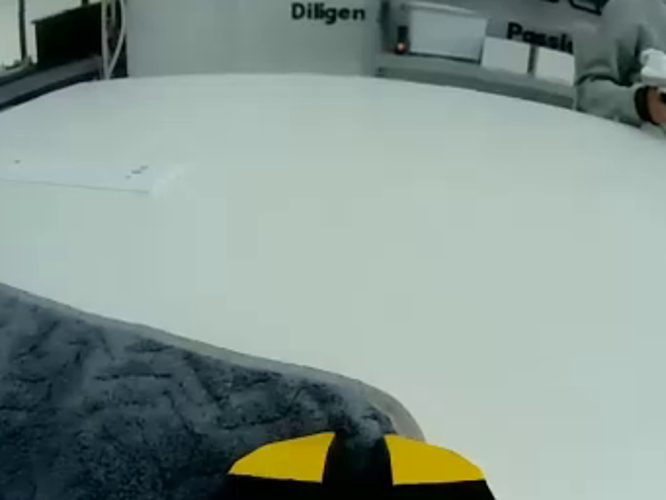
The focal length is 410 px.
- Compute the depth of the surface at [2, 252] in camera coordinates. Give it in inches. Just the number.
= 8.4
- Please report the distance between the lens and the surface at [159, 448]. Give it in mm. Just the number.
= 109
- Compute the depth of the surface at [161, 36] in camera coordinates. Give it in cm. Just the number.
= 229.5
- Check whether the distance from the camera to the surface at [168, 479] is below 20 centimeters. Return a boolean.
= True
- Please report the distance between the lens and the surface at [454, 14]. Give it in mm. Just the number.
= 1724
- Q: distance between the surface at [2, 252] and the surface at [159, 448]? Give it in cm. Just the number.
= 20.6
